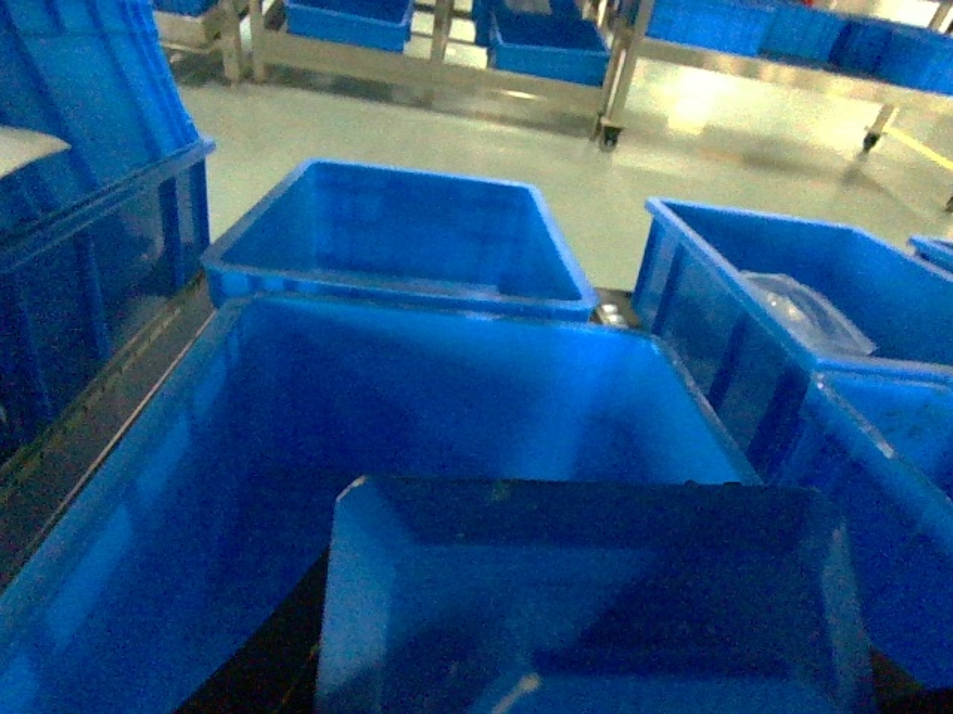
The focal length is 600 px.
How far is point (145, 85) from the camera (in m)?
0.661
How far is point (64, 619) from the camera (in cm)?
21.9
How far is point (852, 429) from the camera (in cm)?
40.8
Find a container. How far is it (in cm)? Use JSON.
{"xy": [343, 229], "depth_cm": 85.9}
